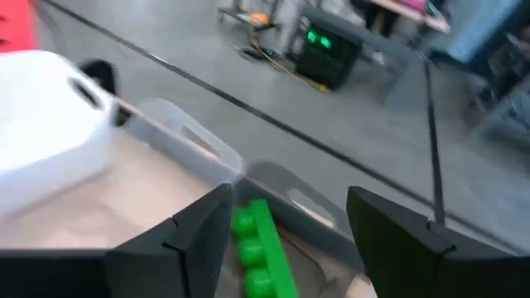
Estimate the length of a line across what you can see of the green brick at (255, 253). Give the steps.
Physical size ≈ 4.5 cm
Opposite edges: (238, 258), (283, 246)
Size in pixels = √((283 − 238)² + (258 − 246)²) = 47 px
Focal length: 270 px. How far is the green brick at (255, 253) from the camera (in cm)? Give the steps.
Distance from the camera = focal length × physical size / size in pixels = 270 × 4.5 / 47 = 25.9 cm
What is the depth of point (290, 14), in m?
3.235
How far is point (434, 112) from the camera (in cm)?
297.0
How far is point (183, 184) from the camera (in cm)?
33.0
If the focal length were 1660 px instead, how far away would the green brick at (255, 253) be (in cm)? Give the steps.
Distance from the camera = focal length × physical size / size in pixels = 1660 × 4.5 / 47 = 158.9 cm
